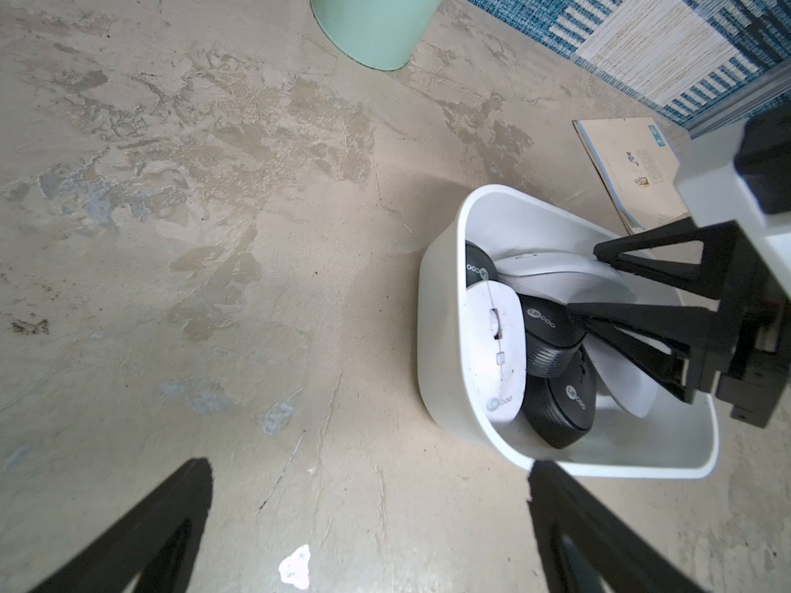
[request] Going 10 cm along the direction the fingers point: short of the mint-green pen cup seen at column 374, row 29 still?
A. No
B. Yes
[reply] B. Yes
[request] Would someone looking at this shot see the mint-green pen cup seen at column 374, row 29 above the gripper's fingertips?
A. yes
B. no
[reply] A. yes
